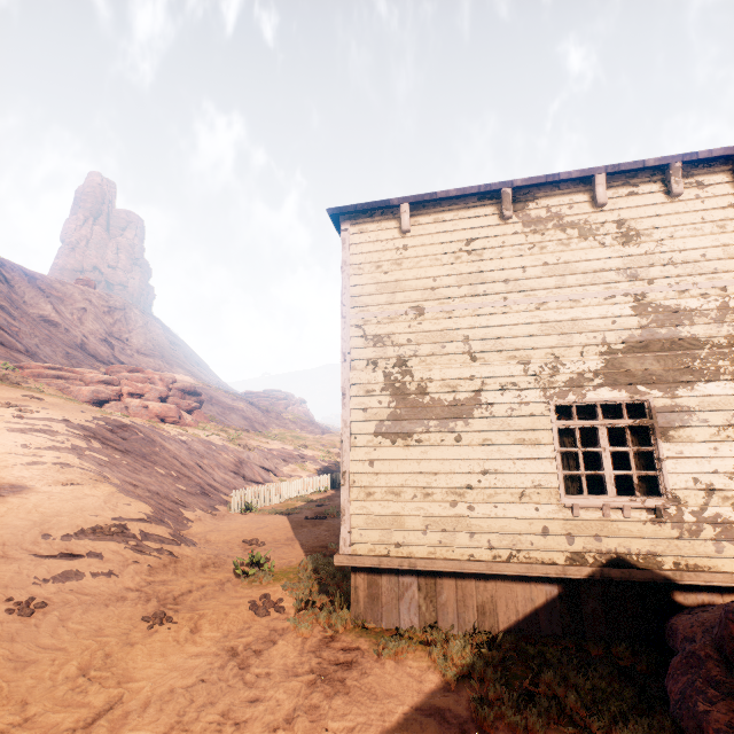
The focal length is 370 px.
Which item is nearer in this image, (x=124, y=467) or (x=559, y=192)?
(x=559, y=192)

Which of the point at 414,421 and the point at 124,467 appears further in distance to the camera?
the point at 124,467

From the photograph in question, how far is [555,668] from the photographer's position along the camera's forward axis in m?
4.36

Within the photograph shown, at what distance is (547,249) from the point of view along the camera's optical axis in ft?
20.3

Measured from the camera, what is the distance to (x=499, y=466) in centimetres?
565

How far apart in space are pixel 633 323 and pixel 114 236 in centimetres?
9893

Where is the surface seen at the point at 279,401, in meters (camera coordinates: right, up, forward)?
(-15.97, -6.37, 66.81)

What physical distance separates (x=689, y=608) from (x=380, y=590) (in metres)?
4.00

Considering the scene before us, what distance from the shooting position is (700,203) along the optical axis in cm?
583

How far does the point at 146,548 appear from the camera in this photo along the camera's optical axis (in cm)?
842

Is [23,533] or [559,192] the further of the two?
[23,533]

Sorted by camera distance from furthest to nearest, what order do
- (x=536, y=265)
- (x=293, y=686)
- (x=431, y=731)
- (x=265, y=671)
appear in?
(x=536, y=265)
(x=265, y=671)
(x=293, y=686)
(x=431, y=731)

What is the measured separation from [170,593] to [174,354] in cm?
7157

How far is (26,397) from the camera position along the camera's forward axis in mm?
16766

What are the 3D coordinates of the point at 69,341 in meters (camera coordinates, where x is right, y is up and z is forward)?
(-35.48, 3.08, 43.75)

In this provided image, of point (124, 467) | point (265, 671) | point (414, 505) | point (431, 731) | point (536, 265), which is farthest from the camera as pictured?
point (124, 467)

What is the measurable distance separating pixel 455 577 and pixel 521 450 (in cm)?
217

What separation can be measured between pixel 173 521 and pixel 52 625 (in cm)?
722

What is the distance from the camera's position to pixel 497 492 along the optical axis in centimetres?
559

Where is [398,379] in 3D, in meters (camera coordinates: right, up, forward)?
(0.54, -0.21, 6.27)

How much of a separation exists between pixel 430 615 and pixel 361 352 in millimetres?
4248

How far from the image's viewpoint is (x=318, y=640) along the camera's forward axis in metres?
5.29

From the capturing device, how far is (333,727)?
3.64m
